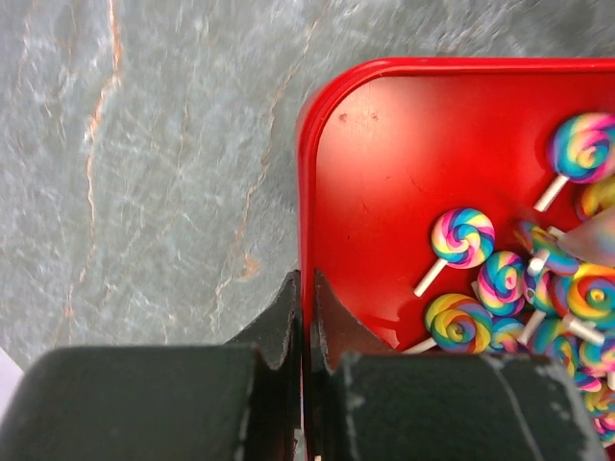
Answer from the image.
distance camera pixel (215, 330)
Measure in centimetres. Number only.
26.9
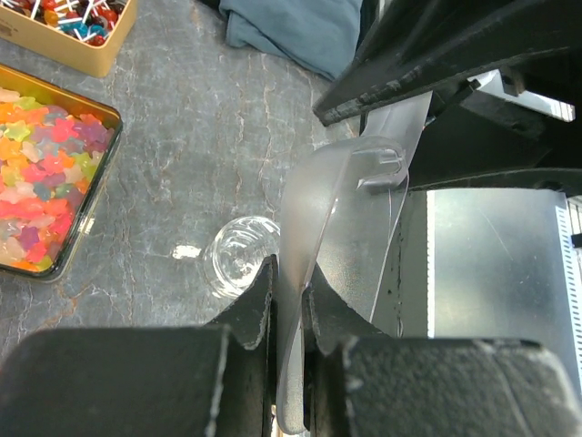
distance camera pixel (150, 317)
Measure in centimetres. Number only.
35.7
